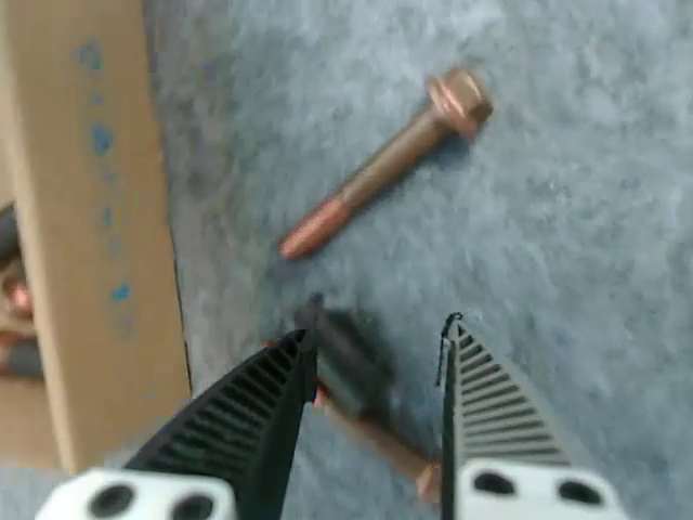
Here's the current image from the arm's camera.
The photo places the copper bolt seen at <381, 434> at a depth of 15.6 cm.
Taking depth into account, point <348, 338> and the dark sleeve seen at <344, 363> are 0.8 cm apart.
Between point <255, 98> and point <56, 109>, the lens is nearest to point <56, 109>.
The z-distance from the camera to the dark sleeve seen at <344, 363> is 14.9 cm.
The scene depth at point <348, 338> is 15.1 cm.
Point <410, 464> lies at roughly 15.1 cm from the camera.
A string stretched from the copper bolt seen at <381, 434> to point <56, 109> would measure 13.2 cm.
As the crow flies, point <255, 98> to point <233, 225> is 4.3 cm.
